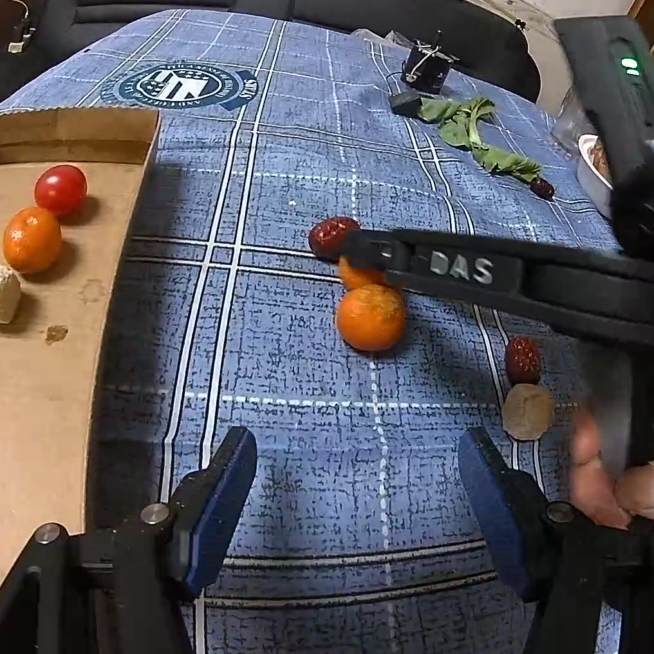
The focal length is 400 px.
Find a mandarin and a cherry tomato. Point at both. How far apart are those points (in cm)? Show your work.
Mandarin: at (369, 313), depth ≈ 17.3 cm
Cherry tomato: at (62, 188), depth ≈ 15.4 cm
Offset in the image plane ≈ 17.2 cm
Depth offset = 17.3 - 15.4 = 1.9 cm
Distance = sqrt(offset in the image plane^2 + depth offset^2) = sqrt(17.2^2 + 1.9^2) = 17.3 cm
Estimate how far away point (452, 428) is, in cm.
17.7
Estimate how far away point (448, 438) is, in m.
0.17
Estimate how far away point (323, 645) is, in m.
0.11
